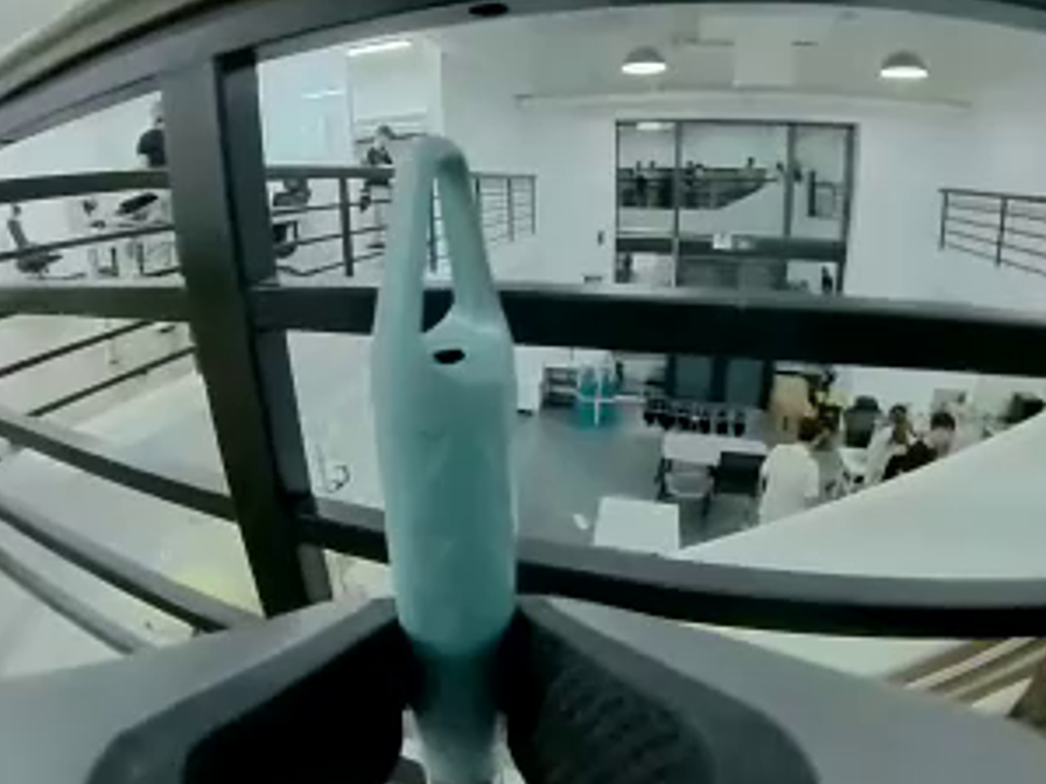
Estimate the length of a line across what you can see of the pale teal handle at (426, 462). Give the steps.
Physical span: about 2.2 cm
Edges: (379, 462), (509, 462)
Span in the image = 509 - 379 = 130 px
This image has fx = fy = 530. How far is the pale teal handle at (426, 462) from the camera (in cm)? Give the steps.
Distance from the camera = focal length * physical span / span in the image = 530 * 2.2 / 130 = 9.0 cm
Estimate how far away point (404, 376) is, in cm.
8.5
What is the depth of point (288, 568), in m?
0.407
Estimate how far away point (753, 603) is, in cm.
28.9
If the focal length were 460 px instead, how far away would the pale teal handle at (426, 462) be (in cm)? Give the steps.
Distance from the camera = focal length * physical span / span in the image = 460 * 2.2 / 130 = 7.8 cm
